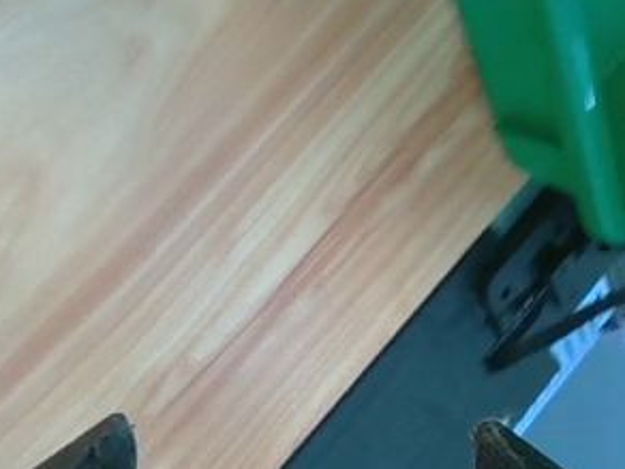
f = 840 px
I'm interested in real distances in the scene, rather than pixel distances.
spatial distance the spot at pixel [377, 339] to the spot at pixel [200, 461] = 4 in.
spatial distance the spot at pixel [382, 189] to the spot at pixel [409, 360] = 3 in.
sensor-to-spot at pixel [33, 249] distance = 10 in.
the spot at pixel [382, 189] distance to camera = 13 in.
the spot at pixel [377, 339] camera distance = 14 in.
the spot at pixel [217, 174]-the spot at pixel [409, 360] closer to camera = The spot at pixel [217, 174].
